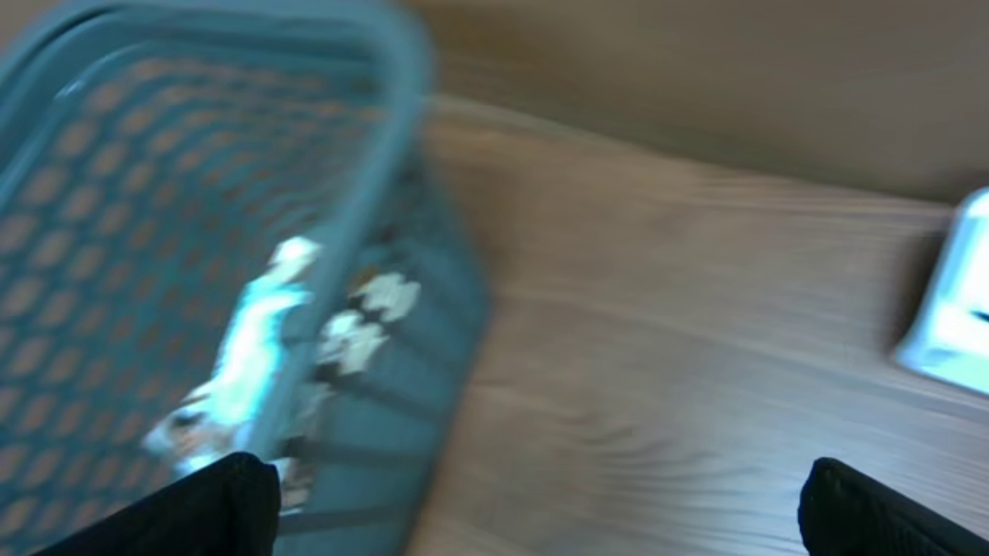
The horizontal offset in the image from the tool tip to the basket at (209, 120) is 245 mm left.
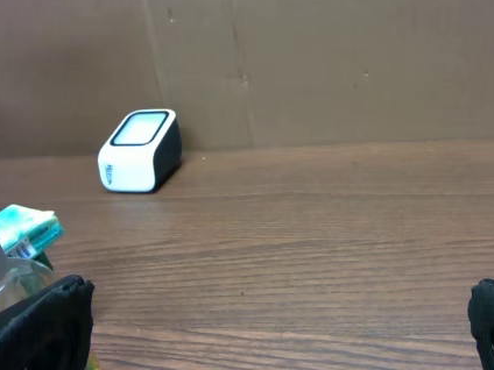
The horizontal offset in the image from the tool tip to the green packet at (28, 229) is 198 mm left.
